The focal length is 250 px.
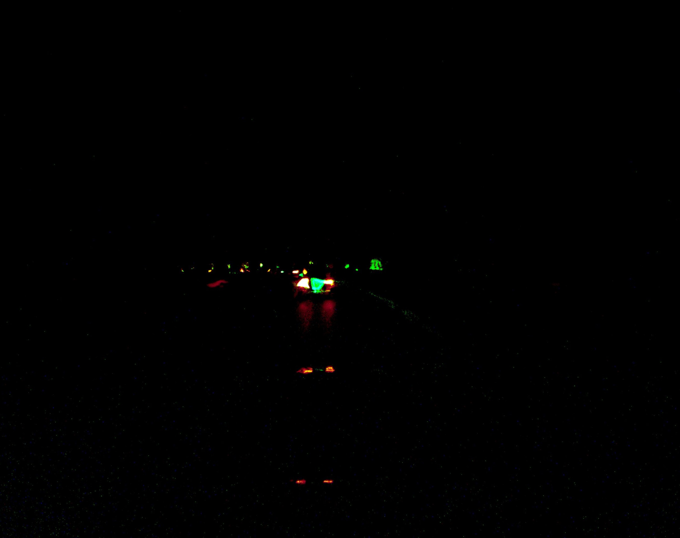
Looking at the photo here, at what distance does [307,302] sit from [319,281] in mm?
1234

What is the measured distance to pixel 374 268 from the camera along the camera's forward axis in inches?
1108

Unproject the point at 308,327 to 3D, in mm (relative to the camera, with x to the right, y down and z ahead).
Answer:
(-973, 1607, 6882)

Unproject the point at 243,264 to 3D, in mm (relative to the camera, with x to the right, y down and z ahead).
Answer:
(-28926, -693, 72478)

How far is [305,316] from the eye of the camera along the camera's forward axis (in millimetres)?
8026

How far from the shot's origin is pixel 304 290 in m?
12.2

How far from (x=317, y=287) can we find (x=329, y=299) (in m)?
0.82

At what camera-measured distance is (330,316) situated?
321 inches

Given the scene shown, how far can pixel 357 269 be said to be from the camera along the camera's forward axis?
102 feet

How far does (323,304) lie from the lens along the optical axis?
1118 centimetres

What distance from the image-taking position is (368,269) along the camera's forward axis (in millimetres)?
28103

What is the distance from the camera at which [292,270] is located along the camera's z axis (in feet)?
184

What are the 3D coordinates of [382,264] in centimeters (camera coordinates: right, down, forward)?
(420, -36, 2824)

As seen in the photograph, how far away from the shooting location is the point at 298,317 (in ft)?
26.9
